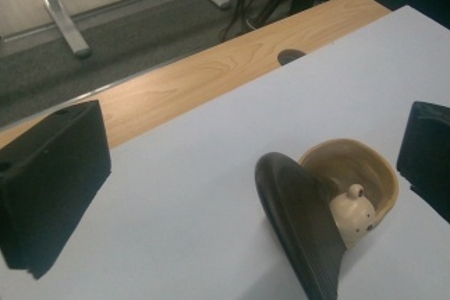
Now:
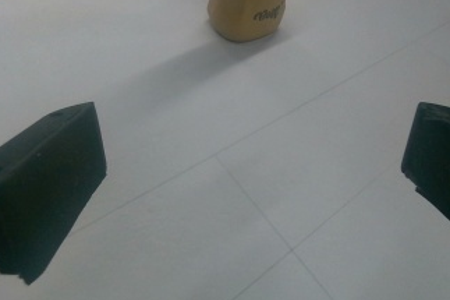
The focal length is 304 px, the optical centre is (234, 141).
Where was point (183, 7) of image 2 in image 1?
[230, 196]
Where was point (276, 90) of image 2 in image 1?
out of view
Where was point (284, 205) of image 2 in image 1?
out of view
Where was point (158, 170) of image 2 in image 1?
out of view
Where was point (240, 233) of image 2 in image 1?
out of view
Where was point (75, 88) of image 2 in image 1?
out of view
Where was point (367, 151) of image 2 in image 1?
out of view
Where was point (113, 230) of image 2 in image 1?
out of view
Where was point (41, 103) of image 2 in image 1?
out of view
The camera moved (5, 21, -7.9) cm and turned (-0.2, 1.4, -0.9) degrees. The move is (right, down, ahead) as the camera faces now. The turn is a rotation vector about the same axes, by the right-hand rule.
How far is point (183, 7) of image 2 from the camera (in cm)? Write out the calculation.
Match in image 1: (230, 196)
Lens distortion: small
Corrected for the turn = (230, 196) rotated by (0.2, -1.4, 0.9) degrees = (222, 195)
Parallax in y = 195 - 7 = 188 px
Pixels from centre = 195 - 141 = 54 px
Depth = (focal length * move down - pixels from centre * move ahead) / parallax = (304 * 21 - 54 * (-7.9)) / 188 = (6384 - (-426.6)) / 188 = 6810.6 / 188 = 36.2 cm
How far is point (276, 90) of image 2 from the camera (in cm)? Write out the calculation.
Match in image 1: out of view, so can't triangulate
Estimated depth ≈ 29.8 cm
